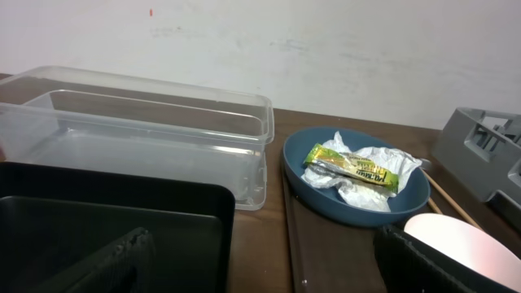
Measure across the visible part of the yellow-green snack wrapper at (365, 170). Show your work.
Physical size ≈ 13.1 cm
Edge pixels: (310, 152), (398, 181)
Size in the image = √((398 - 310)² + (181 - 152)²) = 93 px
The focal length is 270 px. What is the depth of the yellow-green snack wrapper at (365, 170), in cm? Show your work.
Depth = focal length · physical size / size in the image = 270 · 13.1 / 93 = 38.0 cm
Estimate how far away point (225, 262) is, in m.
0.254
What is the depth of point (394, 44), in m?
0.552
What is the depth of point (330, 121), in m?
0.601
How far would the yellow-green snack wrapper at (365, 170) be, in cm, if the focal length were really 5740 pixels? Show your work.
Depth = focal length · physical size / size in the image = 5740 · 13.1 / 93 = 808.5 cm
